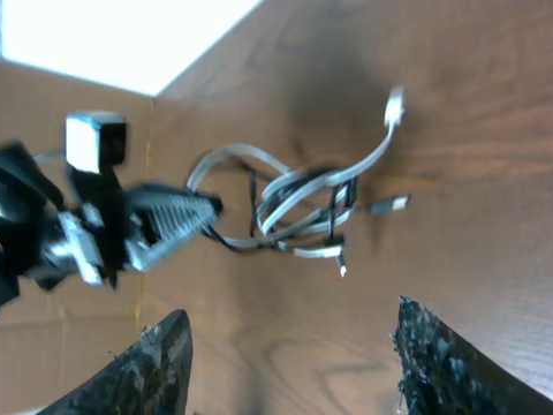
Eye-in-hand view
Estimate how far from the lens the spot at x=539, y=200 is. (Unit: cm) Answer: 27.6
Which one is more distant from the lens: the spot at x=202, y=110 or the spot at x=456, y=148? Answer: spot at x=202, y=110
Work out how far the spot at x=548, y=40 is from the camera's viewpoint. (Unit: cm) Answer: 27.9
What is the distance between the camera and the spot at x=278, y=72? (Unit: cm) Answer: 56.8
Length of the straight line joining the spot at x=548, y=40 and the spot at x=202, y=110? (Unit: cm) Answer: 62.6
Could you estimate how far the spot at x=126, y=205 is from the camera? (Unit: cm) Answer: 29.6
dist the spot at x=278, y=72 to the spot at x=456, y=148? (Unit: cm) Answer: 32.3
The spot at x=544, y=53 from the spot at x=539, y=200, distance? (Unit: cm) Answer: 11.3
